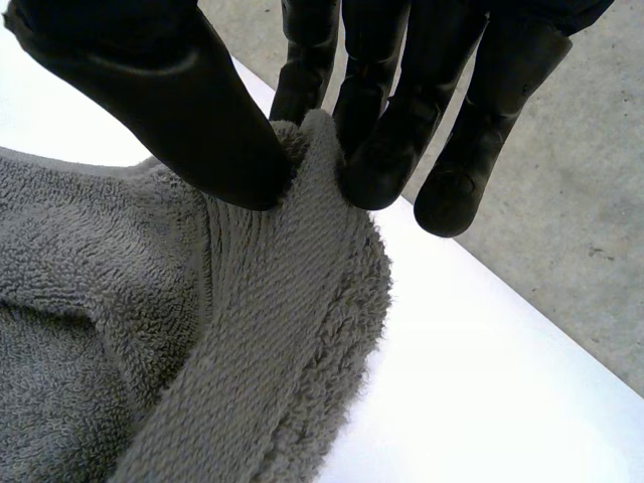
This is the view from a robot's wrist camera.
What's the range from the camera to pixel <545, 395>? Estimated at 16.5 inches.
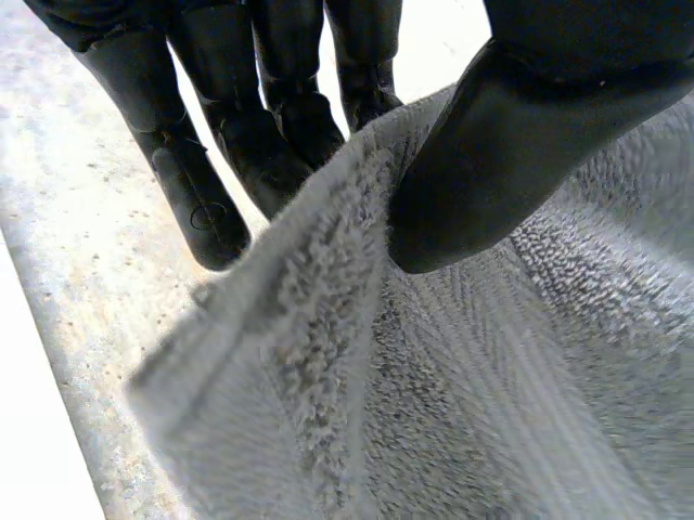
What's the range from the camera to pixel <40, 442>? Estimated at 19.6 inches.
